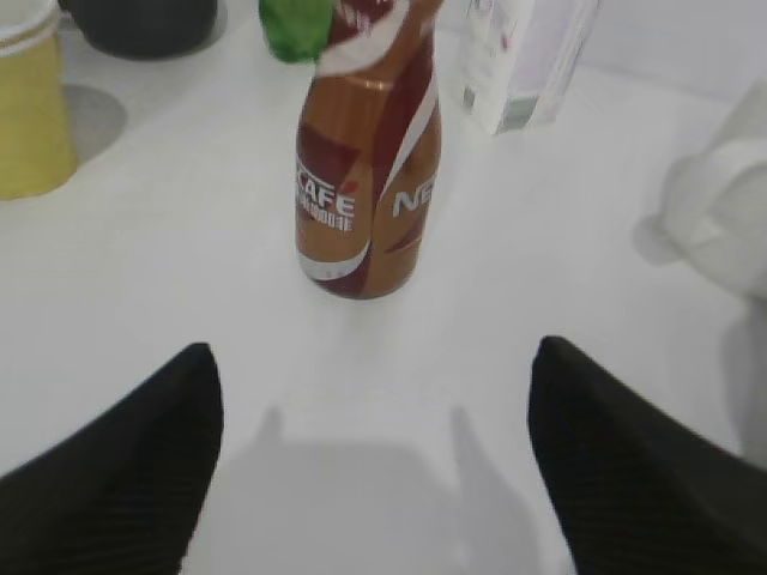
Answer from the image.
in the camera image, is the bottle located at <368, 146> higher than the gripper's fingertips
yes

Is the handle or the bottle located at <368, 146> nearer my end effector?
bottle

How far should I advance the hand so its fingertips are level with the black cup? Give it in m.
0.277

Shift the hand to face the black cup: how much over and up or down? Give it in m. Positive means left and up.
[0.142, 0.056]

